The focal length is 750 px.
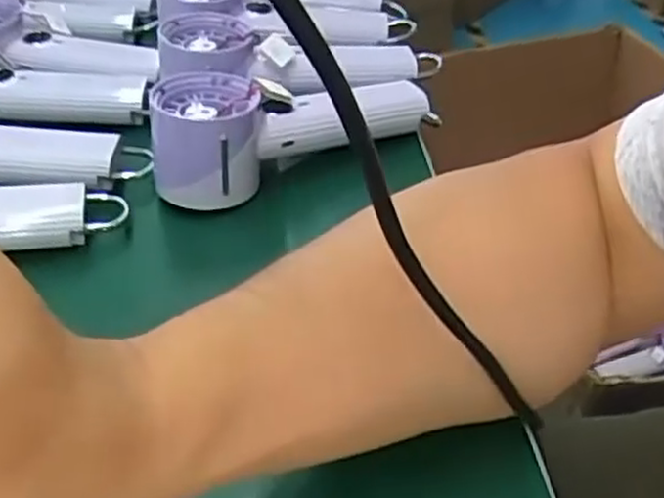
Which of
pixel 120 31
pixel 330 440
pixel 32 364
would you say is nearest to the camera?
pixel 32 364

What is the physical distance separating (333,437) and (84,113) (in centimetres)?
35.5

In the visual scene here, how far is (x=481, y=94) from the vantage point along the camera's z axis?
129.5 cm

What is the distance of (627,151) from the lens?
30.1 cm

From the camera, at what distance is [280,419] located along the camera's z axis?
221 millimetres

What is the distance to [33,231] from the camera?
404mm

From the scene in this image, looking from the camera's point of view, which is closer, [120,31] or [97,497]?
[97,497]

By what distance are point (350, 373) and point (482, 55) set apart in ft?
3.586

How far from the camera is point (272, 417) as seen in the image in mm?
219

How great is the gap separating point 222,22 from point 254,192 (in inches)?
5.74

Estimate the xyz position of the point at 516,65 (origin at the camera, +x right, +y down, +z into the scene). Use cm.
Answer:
(31.2, -31.2, 127.8)

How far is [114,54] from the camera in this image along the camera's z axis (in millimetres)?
559

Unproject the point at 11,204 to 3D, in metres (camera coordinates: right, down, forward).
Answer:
(-0.177, -0.024, 0.411)

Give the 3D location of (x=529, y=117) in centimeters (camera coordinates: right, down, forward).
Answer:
(35.6, -23.7, 136.7)

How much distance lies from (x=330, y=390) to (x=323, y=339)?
0.053 feet

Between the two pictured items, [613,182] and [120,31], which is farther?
[120,31]

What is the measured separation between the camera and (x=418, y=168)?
19.76 inches

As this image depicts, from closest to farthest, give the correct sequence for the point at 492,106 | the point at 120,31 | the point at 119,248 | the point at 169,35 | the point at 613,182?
the point at 613,182 < the point at 119,248 < the point at 169,35 < the point at 120,31 < the point at 492,106

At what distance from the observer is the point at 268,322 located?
219 mm

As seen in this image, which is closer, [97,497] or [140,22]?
[97,497]

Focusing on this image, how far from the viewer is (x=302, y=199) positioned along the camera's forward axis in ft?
1.550

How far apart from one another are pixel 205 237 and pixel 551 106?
107.1 cm

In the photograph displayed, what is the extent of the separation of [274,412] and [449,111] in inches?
45.09
